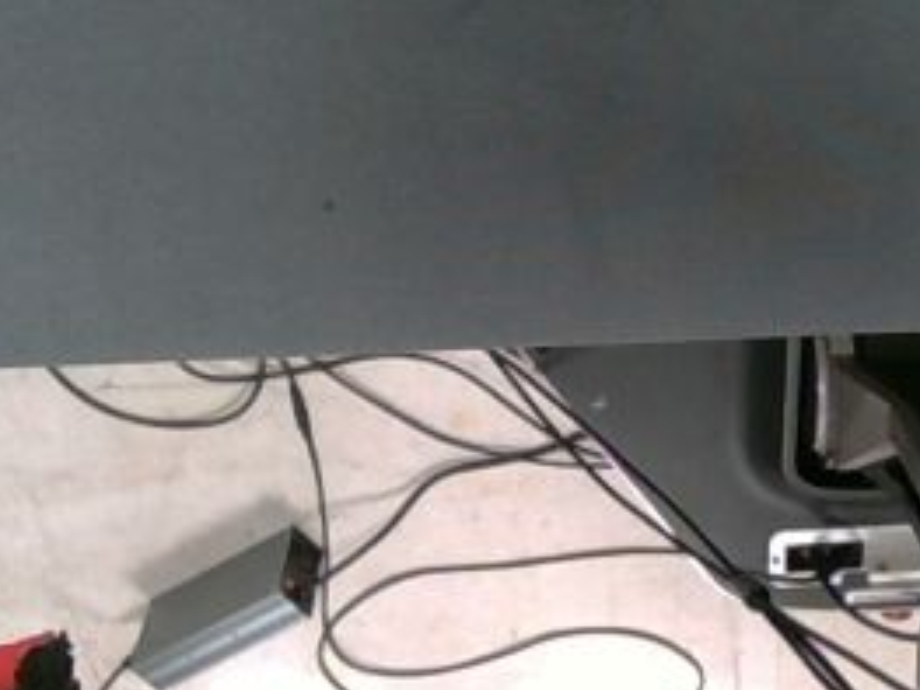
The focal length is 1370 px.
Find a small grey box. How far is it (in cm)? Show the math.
Pixel: (257, 593)
Opposite edges: (131, 659), (319, 559)
Span in the image = sqrt((319 - 131)^2 + (659 - 559)^2) = 213 px
Real span: about 23.8 cm
Distance = focal length * real span / span in the image = 1370 * 23.8 / 213 = 153.1 cm
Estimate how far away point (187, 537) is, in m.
1.492
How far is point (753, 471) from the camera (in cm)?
100.8
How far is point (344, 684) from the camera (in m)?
1.642
